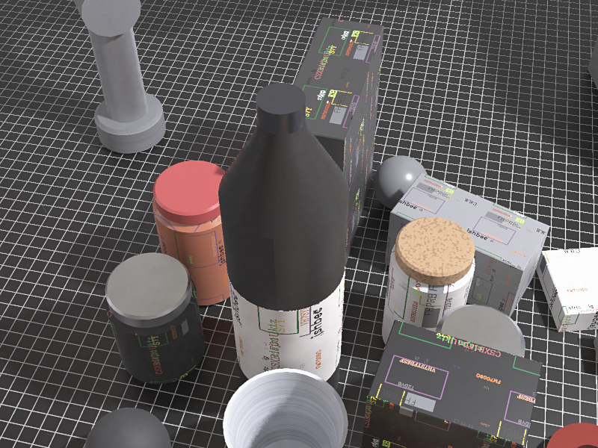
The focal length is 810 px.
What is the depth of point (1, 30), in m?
1.073
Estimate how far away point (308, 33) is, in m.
1.062
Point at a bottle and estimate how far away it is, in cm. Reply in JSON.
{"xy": [285, 243], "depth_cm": 51.5}
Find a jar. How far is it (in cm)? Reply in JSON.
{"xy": [155, 317], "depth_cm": 63.6}
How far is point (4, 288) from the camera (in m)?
0.781
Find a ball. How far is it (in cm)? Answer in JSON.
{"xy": [395, 178], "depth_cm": 80.6}
